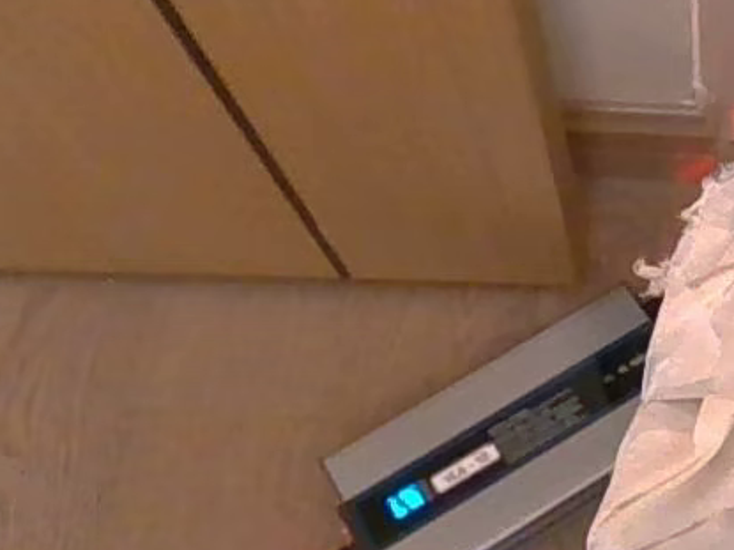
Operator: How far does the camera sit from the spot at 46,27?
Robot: 59.1 cm
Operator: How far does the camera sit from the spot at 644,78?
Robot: 74.9 cm
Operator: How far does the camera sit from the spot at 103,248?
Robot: 81.5 cm
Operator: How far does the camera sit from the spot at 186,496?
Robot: 79.5 cm
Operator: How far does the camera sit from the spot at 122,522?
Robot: 79.9 cm
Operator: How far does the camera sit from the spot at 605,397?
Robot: 69.9 cm
